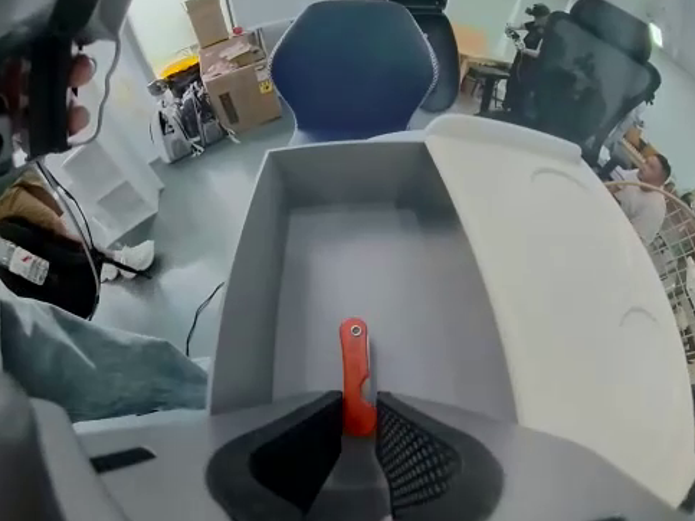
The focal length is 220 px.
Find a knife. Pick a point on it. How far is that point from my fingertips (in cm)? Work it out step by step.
Where the fingertips would meet: pixel (351, 390), depth ≈ 10.7 cm
Knife: pixel (356, 372), depth ≈ 9.5 cm
Ahead = object depth - fingertip depth = 9.5 - 10.7 = -1.2 cm
Right of the fingertips ≈ 0.3 cm
Down from the fingertips ≈ -1.5 cm
Total distance = √(ahead² + right² + down²) = √((-1.2)² + 0.3² + (-1.5)²) = 1.9 cm
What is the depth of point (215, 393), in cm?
6.9
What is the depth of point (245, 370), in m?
0.091
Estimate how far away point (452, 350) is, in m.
0.123
